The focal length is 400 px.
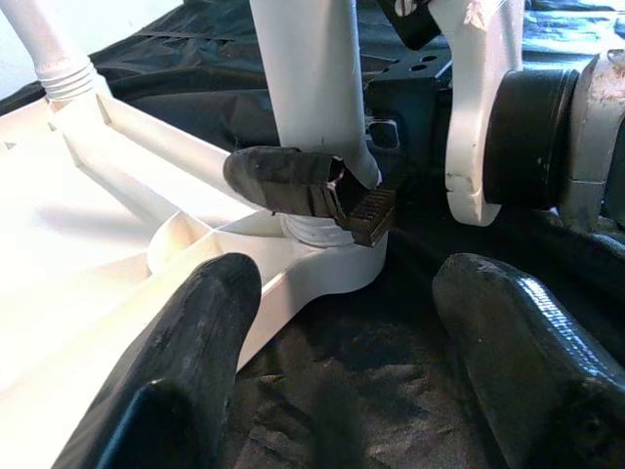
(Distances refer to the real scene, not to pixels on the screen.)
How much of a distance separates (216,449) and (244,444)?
0.352ft

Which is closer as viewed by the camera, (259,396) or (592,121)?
(592,121)

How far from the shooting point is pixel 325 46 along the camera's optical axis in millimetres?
138

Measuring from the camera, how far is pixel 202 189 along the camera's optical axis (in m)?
0.275

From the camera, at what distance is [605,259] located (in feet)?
0.600

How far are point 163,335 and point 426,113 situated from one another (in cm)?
11.9

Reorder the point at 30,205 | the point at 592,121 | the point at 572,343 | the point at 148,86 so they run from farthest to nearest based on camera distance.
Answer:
the point at 148,86 → the point at 30,205 → the point at 592,121 → the point at 572,343

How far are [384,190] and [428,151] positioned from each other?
2.2 centimetres

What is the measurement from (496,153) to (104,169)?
0.861ft

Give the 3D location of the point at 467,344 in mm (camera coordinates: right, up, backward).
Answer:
(33, -24, -86)

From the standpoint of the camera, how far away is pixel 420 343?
7.08 inches

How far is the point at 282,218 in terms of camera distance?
0.652 feet

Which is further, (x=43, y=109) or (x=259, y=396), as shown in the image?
(x=43, y=109)

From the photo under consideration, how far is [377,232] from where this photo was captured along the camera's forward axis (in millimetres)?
147

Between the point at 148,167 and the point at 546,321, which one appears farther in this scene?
the point at 148,167

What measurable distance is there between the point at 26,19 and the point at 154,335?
362 millimetres

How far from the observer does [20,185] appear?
0.306 metres

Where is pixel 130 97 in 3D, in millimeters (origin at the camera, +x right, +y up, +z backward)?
(-194, 142, -419)

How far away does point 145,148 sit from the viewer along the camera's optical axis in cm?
31.4

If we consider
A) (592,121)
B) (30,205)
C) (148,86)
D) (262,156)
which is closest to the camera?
(592,121)

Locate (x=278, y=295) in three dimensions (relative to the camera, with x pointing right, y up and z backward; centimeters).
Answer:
(-1.7, -2.9, -18.2)

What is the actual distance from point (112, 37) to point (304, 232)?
1.739 feet

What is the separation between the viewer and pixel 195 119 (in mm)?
360
